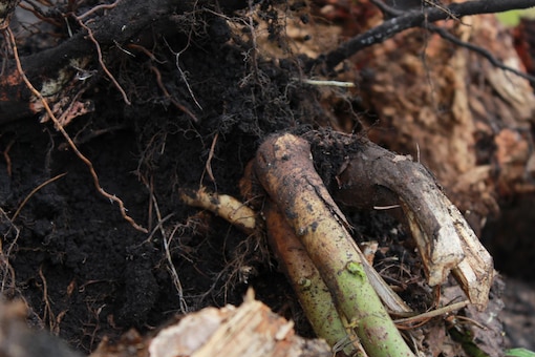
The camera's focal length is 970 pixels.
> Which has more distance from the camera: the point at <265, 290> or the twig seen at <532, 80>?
The twig seen at <532, 80>.
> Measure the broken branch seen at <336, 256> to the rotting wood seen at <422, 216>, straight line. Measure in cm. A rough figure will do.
Approx. 4 centimeters.
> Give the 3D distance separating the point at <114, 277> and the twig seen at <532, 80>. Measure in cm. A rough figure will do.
Approx. 28 centimeters.
